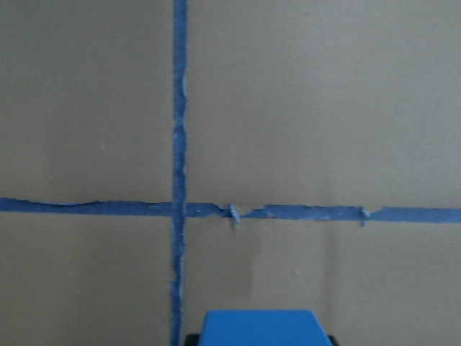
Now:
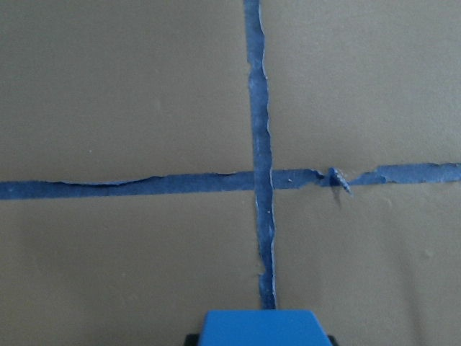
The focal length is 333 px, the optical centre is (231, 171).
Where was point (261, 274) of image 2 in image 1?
[172, 280]
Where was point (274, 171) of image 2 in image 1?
[187, 203]
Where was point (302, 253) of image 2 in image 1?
[203, 266]
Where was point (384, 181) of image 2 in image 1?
[268, 216]
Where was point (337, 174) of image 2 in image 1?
[234, 208]
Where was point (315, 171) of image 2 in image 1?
[218, 206]
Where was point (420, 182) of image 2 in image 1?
[295, 219]
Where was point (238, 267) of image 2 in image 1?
[155, 274]
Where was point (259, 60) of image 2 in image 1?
[181, 117]
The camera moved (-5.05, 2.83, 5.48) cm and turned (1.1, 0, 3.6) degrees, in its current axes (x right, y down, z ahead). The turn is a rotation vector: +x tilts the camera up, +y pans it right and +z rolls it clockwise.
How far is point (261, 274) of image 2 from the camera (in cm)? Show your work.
In image 1: (172, 280)
Lens distortion: small
Without the rotation = (172, 280) rotated by (-1.1, 0, -3.6) degrees = (179, 291)
Parallax in x = 179 - 261 = -82 px
Pixels from centre = 179 - 231 = -52 px
Depth = (focal length * move right - pixels from centre * move ahead) / parallax = (333 * (-5.05) - (-52) * 5.48) / (-82) = (-1681.65 - (-284.96)) / (-82) = -1396.69 / (-82) = 17.0 cm
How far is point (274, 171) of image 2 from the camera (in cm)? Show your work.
In image 1: (187, 203)
Lens distortion: small
Without the rotation = (187, 203) rotated by (-1.1, 0, -3.6) degrees = (189, 212)
Parallax in x = 189 - 274 = -85 px
Pixels from centre = 189 - 231 = -42 px
Depth = (focal length * move right - pixels from centre * move ahead) / parallax = (333 * (-5.05) - (-42) * 5.48) / (-85) = (-1681.65 - (-230.16)) / (-85) = -1451.49 / (-85) = 17.1 cm
